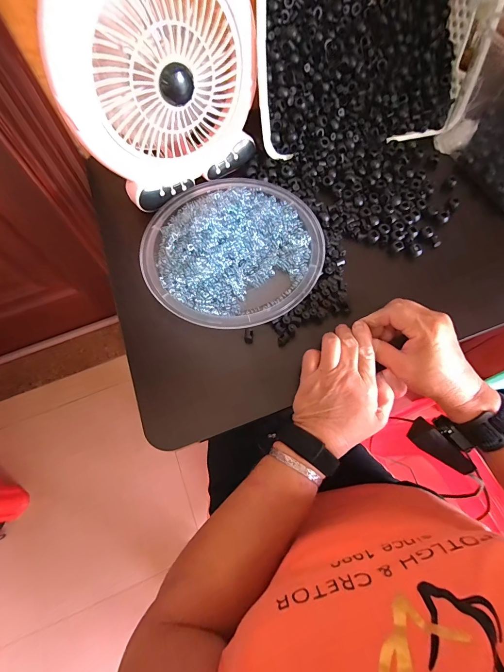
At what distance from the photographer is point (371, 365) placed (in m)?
0.321

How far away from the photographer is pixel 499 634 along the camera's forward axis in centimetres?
16.7

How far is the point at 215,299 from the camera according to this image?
38.9cm

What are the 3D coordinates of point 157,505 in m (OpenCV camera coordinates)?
(-0.307, 0.546, 1.010)

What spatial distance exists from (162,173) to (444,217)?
0.393 metres

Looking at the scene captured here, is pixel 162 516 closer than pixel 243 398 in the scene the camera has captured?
No

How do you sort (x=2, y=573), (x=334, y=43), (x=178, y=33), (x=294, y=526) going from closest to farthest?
(x=294, y=526)
(x=178, y=33)
(x=334, y=43)
(x=2, y=573)

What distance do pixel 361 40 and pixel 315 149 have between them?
0.524 ft

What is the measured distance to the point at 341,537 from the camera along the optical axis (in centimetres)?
27.9

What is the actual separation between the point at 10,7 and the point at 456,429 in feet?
2.252

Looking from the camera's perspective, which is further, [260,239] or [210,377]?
[210,377]

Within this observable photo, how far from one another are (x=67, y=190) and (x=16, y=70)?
0.176 metres

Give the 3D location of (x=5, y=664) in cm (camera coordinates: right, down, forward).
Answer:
(-70.3, 93.5, 89.1)

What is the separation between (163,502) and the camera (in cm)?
100.9

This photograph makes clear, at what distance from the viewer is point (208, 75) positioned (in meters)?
0.374

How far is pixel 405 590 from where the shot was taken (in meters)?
0.202

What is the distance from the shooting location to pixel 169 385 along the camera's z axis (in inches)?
22.90

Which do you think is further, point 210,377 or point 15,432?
point 15,432

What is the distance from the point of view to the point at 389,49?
1.483 feet

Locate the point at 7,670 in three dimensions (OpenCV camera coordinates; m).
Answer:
(-0.700, 0.955, 0.894)

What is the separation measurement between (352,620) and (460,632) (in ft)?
0.192

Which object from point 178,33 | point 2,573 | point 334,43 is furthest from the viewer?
point 2,573

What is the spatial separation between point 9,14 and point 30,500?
1205 mm
